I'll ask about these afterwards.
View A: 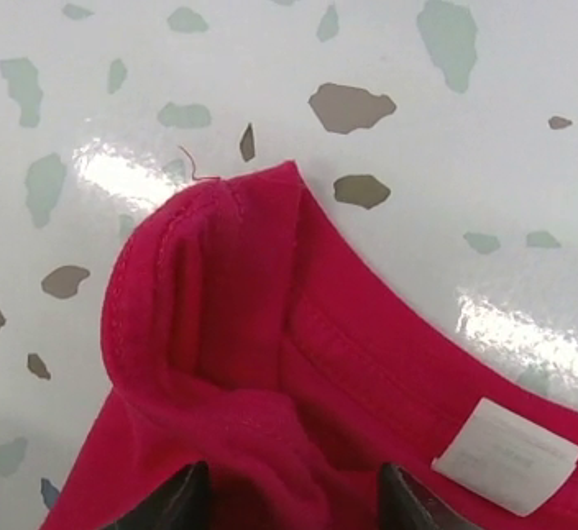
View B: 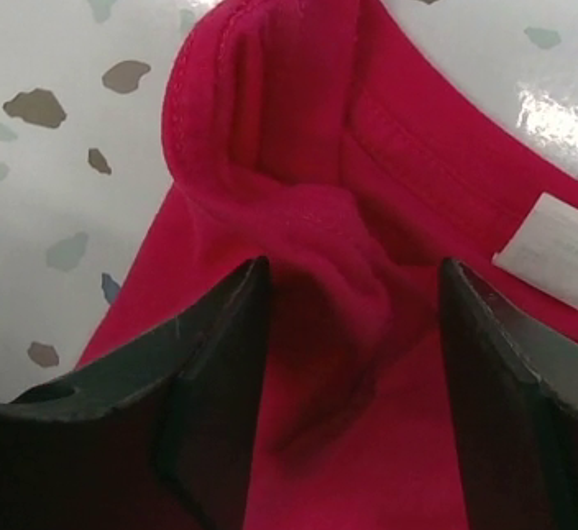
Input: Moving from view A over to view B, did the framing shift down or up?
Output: down
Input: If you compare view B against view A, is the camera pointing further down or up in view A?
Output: up
